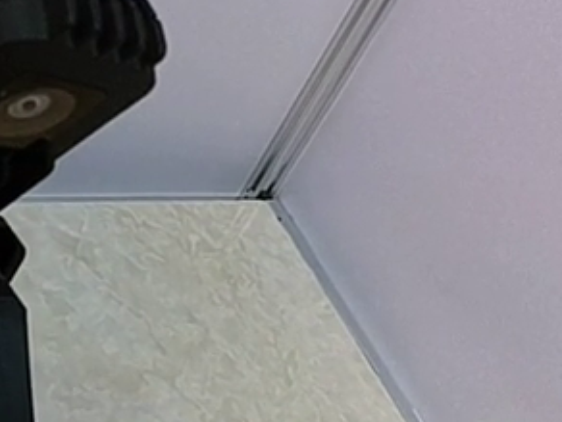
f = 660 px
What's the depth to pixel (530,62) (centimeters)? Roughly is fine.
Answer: 62
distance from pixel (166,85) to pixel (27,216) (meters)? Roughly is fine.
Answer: 0.21
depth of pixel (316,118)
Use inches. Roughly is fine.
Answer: 33
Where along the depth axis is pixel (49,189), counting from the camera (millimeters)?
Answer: 729
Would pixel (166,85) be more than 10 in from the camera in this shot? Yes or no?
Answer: Yes.
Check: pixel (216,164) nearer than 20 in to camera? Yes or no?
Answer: No.
